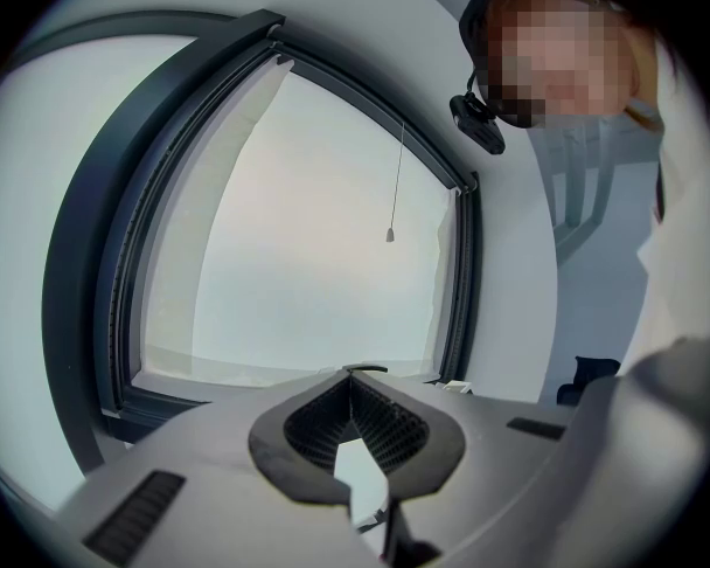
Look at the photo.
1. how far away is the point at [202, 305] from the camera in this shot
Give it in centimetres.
Close to 23 cm.
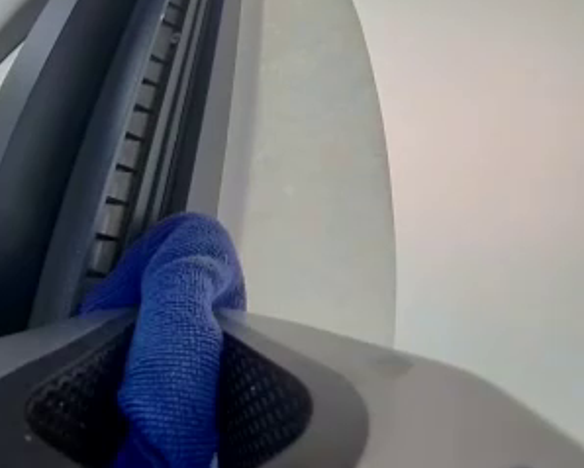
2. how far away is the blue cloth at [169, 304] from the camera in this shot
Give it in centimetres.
Close to 9 cm.
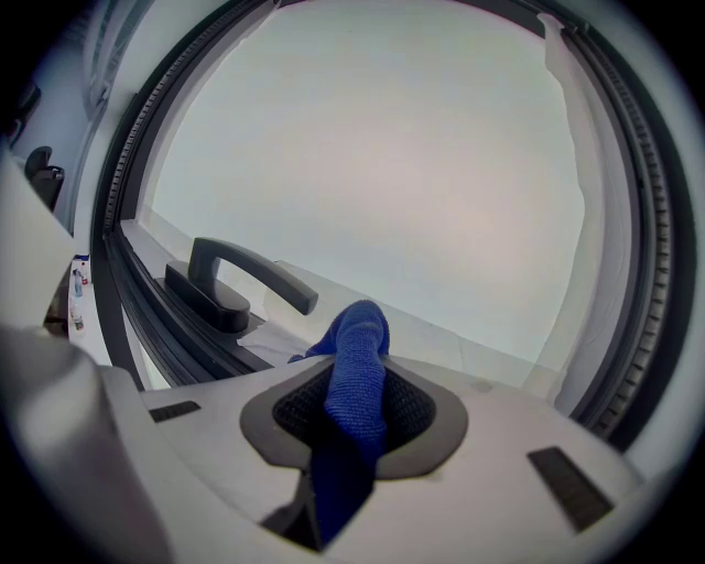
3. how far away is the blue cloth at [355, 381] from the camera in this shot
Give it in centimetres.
Close to 7 cm.
